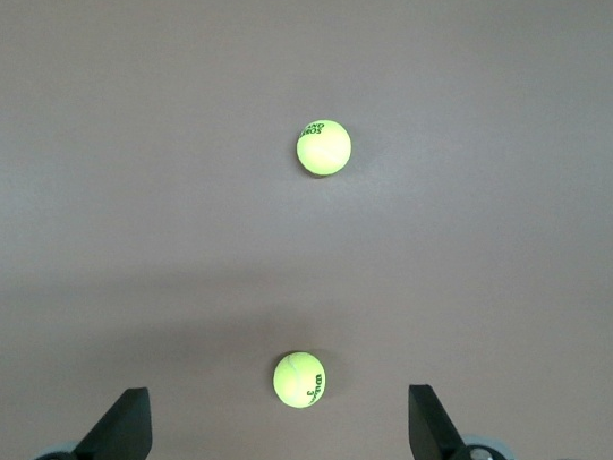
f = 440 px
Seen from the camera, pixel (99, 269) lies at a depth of 0.57 metres.
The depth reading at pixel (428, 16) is 0.57 metres.
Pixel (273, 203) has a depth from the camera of 0.58 metres.
